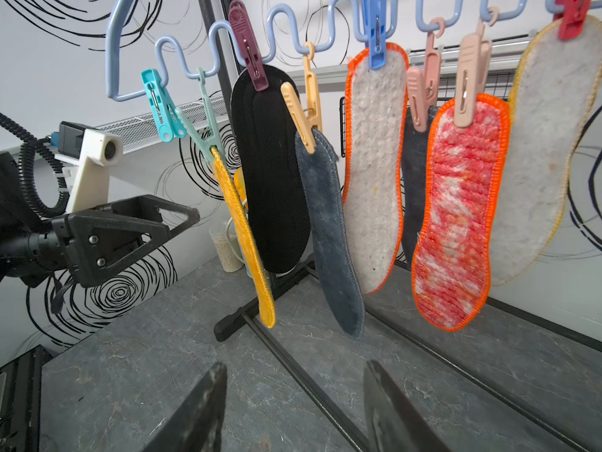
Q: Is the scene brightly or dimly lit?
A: brightly
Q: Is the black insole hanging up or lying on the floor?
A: hanging up
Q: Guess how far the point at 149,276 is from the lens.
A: 28.5 in.
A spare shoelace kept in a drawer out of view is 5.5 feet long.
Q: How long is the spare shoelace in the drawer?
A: 5.5 feet
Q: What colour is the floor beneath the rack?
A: dark grey
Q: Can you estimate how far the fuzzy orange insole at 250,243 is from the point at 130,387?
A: 18.1 in.
